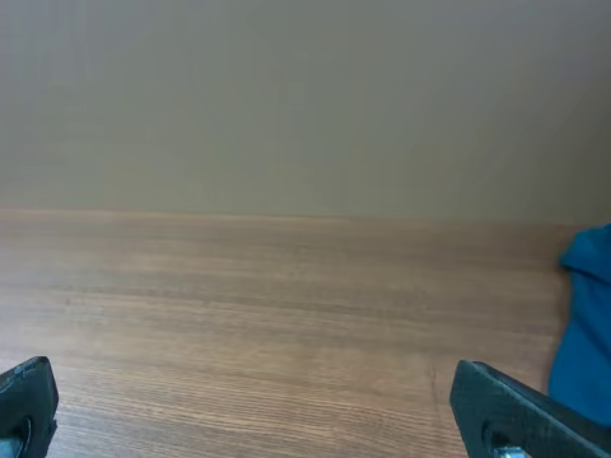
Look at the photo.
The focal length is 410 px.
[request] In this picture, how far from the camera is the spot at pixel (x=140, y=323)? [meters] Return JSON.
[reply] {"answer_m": 0.400}
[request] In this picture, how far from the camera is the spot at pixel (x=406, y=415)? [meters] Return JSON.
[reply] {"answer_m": 0.311}
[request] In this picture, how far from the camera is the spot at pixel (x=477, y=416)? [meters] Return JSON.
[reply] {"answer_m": 0.090}
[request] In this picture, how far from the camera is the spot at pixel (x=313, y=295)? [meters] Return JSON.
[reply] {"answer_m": 0.447}
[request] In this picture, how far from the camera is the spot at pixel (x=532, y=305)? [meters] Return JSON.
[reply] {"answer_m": 0.436}
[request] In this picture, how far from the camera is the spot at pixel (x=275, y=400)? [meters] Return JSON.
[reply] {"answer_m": 0.320}
